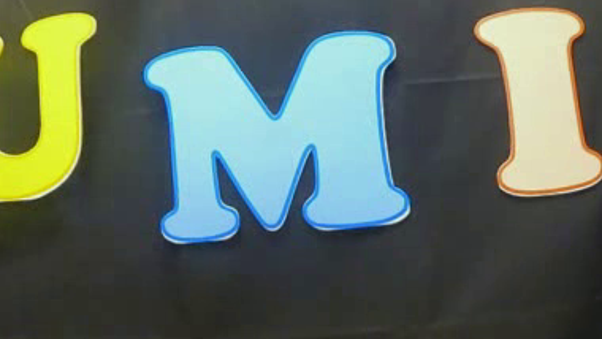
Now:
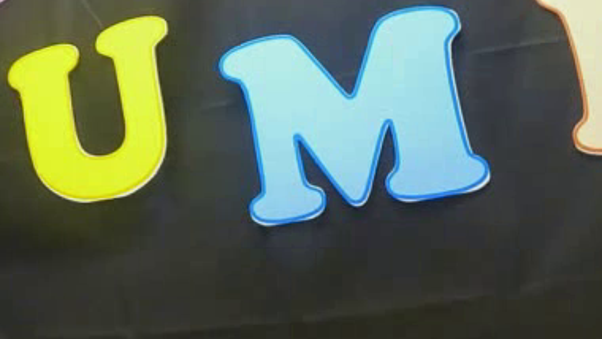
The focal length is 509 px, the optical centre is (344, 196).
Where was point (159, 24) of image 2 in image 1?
[88, 23]
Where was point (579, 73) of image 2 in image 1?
[509, 112]
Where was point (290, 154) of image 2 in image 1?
[207, 171]
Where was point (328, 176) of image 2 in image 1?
[244, 197]
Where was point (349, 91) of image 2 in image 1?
[274, 111]
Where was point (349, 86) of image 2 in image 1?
[275, 106]
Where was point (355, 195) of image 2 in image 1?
[270, 219]
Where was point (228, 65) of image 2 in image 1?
[154, 73]
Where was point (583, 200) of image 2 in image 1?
[502, 239]
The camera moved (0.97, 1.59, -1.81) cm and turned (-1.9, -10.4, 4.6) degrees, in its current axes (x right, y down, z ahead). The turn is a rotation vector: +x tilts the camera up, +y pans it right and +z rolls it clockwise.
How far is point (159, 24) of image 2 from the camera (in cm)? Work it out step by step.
Same point in image 1: (88, 23)
Lens distortion: too large to triangulate
Depth: about 71.5 cm
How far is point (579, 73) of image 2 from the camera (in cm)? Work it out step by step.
Same point in image 1: (509, 112)
Lens distortion: too large to triangulate
Depth: about 64.7 cm
